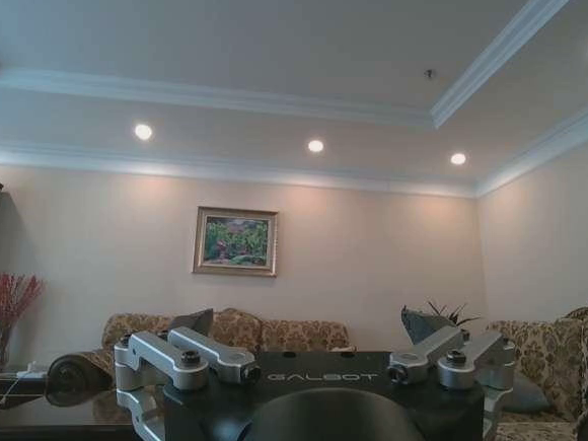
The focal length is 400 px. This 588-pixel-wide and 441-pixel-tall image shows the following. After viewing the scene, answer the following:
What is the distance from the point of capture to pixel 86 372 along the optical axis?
2497 mm

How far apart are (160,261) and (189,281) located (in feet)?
1.060

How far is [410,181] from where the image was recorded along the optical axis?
14.017 feet

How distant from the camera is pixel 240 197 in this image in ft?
12.895

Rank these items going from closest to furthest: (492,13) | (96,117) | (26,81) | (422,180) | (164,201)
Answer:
(492,13) → (26,81) → (96,117) → (164,201) → (422,180)

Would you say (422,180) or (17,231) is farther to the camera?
(422,180)

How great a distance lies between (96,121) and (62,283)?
4.746 feet

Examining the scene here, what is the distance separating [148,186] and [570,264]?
12.107 feet

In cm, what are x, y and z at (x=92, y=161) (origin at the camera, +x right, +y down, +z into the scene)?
(-193.4, -56.7, 377.6)

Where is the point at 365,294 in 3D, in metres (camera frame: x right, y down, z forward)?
(0.692, 0.717, 3.846)

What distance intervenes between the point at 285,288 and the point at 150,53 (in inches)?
88.78

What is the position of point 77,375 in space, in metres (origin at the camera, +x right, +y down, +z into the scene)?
(-1.377, 0.988, 2.474)

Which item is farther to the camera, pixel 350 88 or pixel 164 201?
pixel 164 201

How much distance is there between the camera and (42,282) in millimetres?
3404

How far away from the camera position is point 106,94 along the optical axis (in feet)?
9.551

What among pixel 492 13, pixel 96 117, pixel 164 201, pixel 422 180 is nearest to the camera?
pixel 492 13

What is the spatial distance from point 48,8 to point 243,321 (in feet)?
8.423

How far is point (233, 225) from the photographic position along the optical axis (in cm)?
383.2

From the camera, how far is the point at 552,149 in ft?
11.052

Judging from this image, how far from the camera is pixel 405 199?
13.880 ft

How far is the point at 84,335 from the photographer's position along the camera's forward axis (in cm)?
334.4

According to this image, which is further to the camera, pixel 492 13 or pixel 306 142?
pixel 306 142

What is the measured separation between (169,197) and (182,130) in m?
0.714
